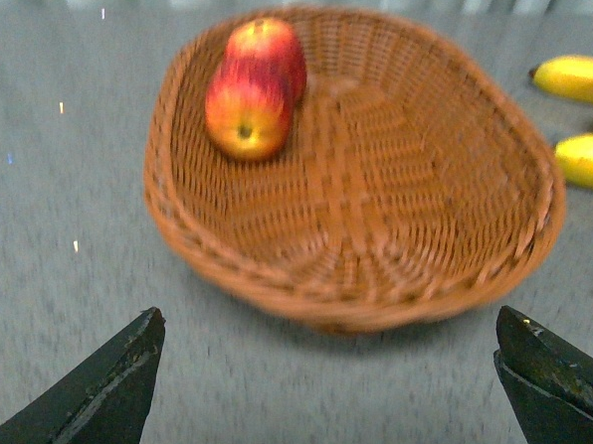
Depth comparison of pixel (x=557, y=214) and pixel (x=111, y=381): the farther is pixel (x=557, y=214).
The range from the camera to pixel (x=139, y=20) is 53.0 cm.
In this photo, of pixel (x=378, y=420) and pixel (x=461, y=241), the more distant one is pixel (x=461, y=241).
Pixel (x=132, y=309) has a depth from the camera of 22.7 cm.
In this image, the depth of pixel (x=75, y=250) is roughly 25.6 cm.
